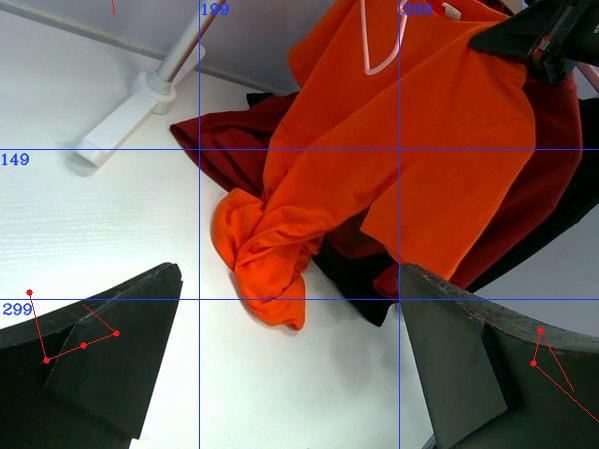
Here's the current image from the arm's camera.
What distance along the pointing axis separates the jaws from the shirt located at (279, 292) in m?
0.150 m
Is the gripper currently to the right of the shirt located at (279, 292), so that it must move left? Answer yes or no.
Yes
